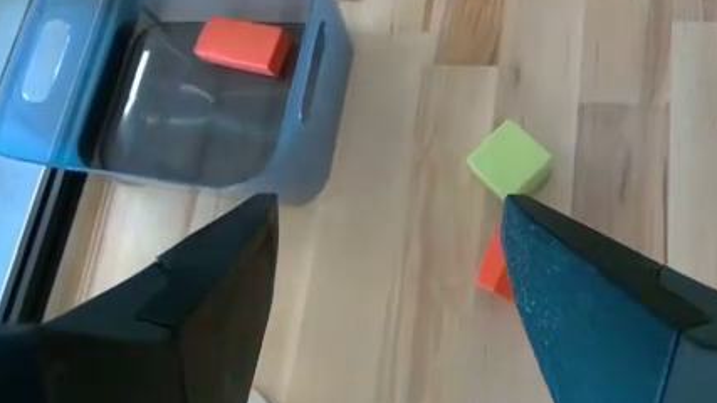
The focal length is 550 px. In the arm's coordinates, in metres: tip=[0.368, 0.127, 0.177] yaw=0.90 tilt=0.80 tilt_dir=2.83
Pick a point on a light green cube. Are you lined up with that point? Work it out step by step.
Light green cube: pixel (507, 162)
Where the gripper would land if lowered vertically: (499, 297)
Error right in the image: about 0.013 m
Error up in the image: about 0.061 m
Image right, in the arm's axes = (cos(yaw), sin(yaw)) = (cos(0.90), sin(0.90)) = (0.622, 0.783)
Image up, in the arm's axes = (-sin(yaw), cos(yaw)) = (-0.783, 0.622)
Move = error right * image right + error up * image up = 0.013 * (0.622, 0.783) + 0.061 * (-0.783, 0.622) = (-0.040, 0.048) m
Target = tip + move = (0.368, 0.127) + (-0.040, 0.048) = (0.328, 0.175) m
Distance to move = sqrt((-0.040)^2 + 0.048^2) = 0.062 m
Lined up (within 0.02 m)? 0.062 >= 0.02, so no
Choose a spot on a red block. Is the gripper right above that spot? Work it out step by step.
Red block: pixel (247, 46)
Where the gripper would land if lowered vertically: (499, 297)
Error right in the image: about -0.144 m
Error up in the image: about 0.162 m
Image right, in the arm's axes = (cos(yaw), sin(yaw)) = (cos(0.90), sin(0.90)) = (0.622, 0.783)
Image up, in the arm's axes = (-sin(yaw), cos(yaw)) = (-0.783, 0.622)
Move = error right * image right + error up * image up = -0.144 * (0.622, 0.783) + 0.162 * (-0.783, 0.622) = (-0.216, -0.012) m
Target = tip + move = (0.368, 0.127) + (-0.216, -0.012) = (0.152, 0.115) m
Distance to move = sqrt((-0.216)^2 + (-0.012)^2) = 0.216 m
Lined up (within 0.02 m)? 0.216 >= 0.02, so no
